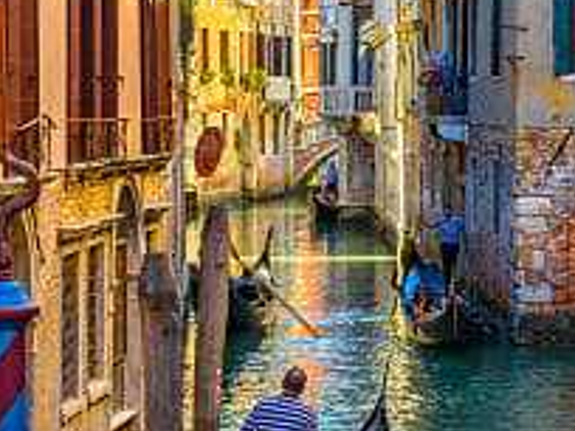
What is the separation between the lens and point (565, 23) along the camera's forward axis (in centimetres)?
2954

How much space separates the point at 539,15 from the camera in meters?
29.7

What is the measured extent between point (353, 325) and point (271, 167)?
3226 centimetres

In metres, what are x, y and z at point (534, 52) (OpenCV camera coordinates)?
(2.29, -1.52, 29.69)

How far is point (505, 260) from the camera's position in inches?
1209

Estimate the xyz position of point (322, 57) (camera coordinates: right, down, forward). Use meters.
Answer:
(0.77, -3.42, 69.69)

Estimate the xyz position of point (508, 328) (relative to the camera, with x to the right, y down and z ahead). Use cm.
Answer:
(209, 107, 3030)

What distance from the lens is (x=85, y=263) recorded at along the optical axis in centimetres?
1759

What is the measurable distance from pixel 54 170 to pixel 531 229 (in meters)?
13.9

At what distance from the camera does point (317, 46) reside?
71286 millimetres

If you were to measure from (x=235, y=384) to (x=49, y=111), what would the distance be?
1093 centimetres

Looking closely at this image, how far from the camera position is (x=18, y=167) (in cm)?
1461

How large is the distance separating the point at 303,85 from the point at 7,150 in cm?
5661

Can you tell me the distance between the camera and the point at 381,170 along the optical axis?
2128 inches

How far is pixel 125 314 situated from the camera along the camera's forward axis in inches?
754

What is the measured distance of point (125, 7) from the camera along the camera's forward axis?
1962cm

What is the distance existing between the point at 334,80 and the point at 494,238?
3425 cm
